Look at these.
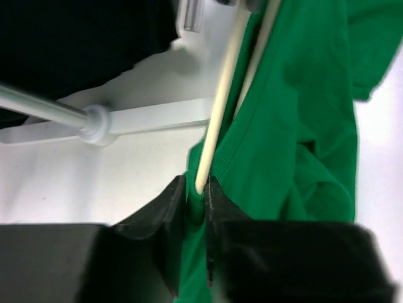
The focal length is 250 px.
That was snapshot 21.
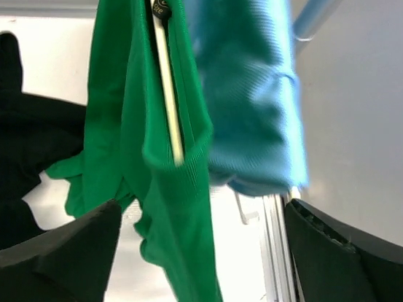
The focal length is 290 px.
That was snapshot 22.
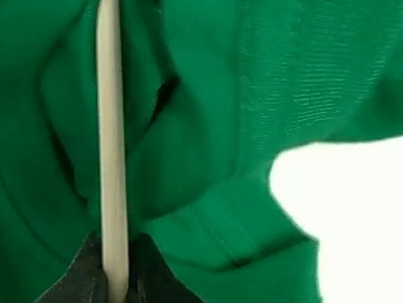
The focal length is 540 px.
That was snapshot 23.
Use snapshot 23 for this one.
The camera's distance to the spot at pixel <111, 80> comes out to 112 mm.
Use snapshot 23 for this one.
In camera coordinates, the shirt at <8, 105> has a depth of 137 mm.
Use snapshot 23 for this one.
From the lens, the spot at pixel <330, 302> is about 213 mm away.
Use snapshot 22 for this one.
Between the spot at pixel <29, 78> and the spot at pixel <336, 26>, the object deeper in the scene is the spot at pixel <29, 78>.
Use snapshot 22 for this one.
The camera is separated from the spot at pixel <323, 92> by 459 mm.
